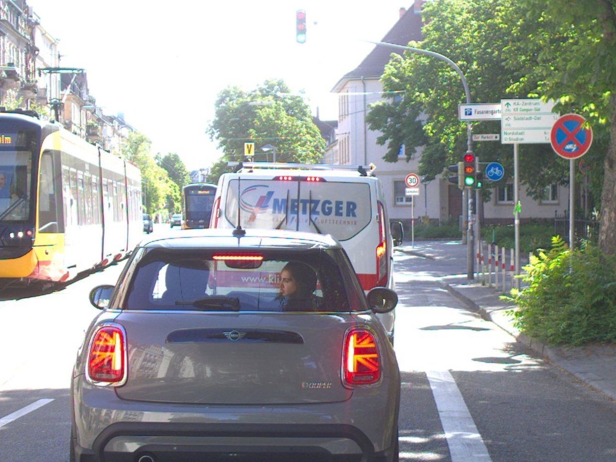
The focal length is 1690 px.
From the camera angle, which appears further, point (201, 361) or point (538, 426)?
point (538, 426)

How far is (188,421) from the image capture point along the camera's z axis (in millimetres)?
8221

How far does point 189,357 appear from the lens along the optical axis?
8.36 metres

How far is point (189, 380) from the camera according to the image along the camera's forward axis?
8.34m

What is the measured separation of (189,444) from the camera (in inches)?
323

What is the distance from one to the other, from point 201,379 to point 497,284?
28.5 metres

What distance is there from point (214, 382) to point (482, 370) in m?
9.61

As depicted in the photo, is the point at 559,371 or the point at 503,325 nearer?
the point at 559,371

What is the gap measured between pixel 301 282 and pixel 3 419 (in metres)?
4.18

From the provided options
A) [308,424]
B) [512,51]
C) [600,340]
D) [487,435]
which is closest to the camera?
[308,424]

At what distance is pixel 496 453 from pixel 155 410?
11.9ft

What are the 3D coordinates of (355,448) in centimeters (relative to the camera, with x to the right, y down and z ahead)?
(23, 105, 824)

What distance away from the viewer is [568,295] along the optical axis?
2098 cm

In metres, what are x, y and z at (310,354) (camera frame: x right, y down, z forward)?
(0.01, 0.60, 8.36)

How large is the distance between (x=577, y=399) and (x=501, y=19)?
44.3 meters

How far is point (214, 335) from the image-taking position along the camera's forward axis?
8372mm

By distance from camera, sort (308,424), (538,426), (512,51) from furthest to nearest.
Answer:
1. (512,51)
2. (538,426)
3. (308,424)

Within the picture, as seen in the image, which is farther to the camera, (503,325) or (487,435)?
(503,325)

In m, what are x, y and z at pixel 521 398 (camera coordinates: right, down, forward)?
(1.89, 1.47, 14.96)

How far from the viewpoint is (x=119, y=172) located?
4472cm

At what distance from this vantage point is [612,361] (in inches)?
741

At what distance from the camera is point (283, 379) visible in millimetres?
8319

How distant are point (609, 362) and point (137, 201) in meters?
35.1
